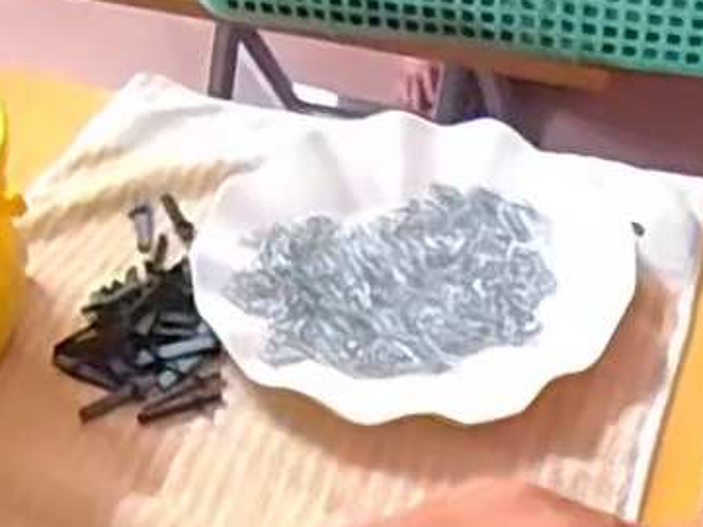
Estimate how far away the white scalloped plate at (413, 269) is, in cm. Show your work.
Opposite edges: (190, 269), (636, 269)
Real size ~ 19.5 cm
Apparent size = 636 - 190 = 446 px
Focal length ~ 1210 px
Distance from the camera = focal length * real size / apparent size = 1210 * 19.5 / 446 = 52.9 cm
